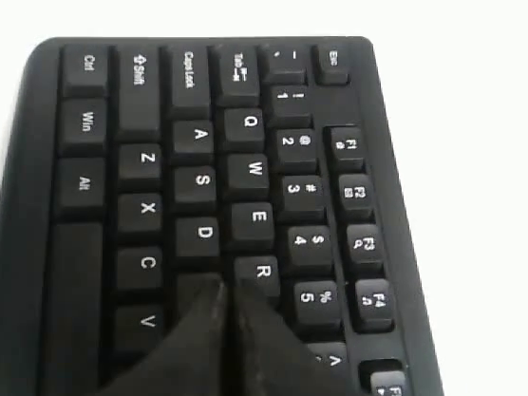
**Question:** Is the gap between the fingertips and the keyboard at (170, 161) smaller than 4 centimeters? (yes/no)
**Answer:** no

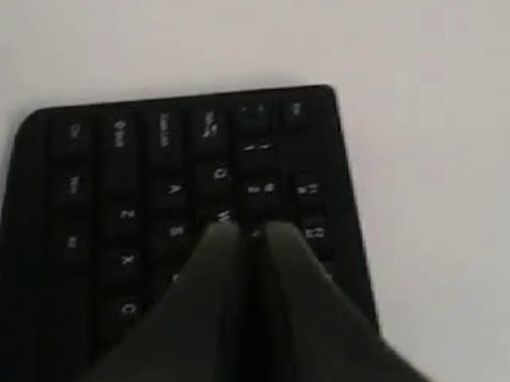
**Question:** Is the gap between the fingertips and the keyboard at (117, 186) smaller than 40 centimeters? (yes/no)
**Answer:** yes

